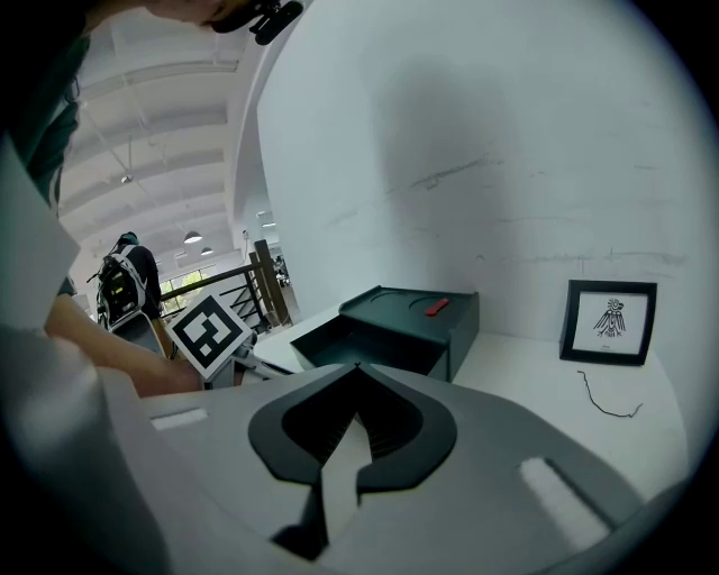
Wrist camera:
Input: Depth estimate for the box at (422, 316), please.
Options: 0.264 m | 1.366 m | 0.790 m | 0.457 m
Output: 0.264 m
Input: Report the depth value at point (410, 172).
Options: 0.279 m | 0.167 m | 0.060 m | 0.100 m
Output: 0.279 m
Input: What depth does the camera see point (422, 261) at?
Options: 0.638 m | 0.166 m | 0.325 m
Output: 0.325 m
Input: How far is point (284, 240) from me, looking through this camera?
Options: 3.198 m | 0.879 m | 1.676 m
Output: 0.879 m
Input: What's the range from the camera to point (379, 127)?
Options: 0.281 m | 0.177 m
Output: 0.281 m
Input: From where the camera sits, does point (502, 390) lie nearer than point (342, 162)?
Options: Yes | No
Output: Yes
Input: What's the distance between the box at (422, 316) and point (502, 390)?
Options: 0.030 m | 0.159 m | 0.053 m | 0.092 m
Output: 0.159 m
Input: How long would a straight line from point (379, 127) to point (240, 350) be?
Options: 0.234 m | 0.451 m
Output: 0.451 m
